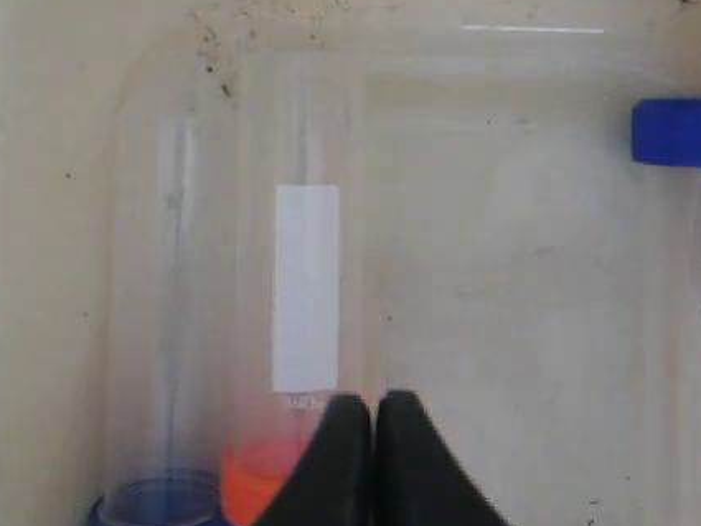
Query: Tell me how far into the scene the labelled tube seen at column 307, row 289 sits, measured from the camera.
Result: It's about 201 mm away.
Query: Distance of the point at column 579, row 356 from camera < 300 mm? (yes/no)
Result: yes
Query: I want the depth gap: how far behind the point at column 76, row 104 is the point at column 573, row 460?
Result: The gap is 28 mm.
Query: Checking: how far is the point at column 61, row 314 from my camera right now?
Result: The point at column 61, row 314 sits about 178 mm away.
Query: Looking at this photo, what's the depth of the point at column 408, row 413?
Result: About 110 mm from the camera.
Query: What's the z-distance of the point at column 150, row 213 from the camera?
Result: It's roughly 200 mm from the lens.
